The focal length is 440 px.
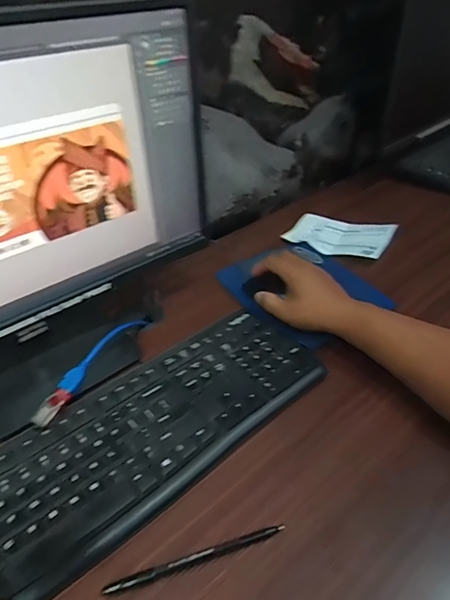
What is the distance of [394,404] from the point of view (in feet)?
1.587

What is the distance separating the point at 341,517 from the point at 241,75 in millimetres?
609

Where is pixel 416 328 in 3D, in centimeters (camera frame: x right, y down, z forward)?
(20.9, 3.1, 48.4)

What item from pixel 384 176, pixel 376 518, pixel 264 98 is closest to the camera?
pixel 376 518

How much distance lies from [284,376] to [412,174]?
622 millimetres

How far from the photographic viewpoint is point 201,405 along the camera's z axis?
1.532ft

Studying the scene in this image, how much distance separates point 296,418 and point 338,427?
0.152 feet

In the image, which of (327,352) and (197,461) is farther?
(327,352)

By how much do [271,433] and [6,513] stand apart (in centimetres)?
24.9

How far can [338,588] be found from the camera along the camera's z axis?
13.99 inches

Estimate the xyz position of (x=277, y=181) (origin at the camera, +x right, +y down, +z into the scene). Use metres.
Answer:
(0.103, -0.229, 0.861)

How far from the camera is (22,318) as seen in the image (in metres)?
0.483

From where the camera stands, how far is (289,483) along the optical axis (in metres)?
0.416

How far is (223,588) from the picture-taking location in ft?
1.127

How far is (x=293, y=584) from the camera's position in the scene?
35.2 cm

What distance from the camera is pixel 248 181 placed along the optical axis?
0.811m

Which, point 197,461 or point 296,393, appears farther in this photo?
point 296,393

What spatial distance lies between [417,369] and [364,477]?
13.1cm

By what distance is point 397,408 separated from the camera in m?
0.481

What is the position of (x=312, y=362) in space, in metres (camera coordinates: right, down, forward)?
(0.102, 0.072, 0.514)

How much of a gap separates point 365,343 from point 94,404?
31.0cm

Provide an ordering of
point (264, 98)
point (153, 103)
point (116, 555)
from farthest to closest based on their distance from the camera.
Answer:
1. point (264, 98)
2. point (153, 103)
3. point (116, 555)

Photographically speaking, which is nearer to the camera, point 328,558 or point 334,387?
point 328,558
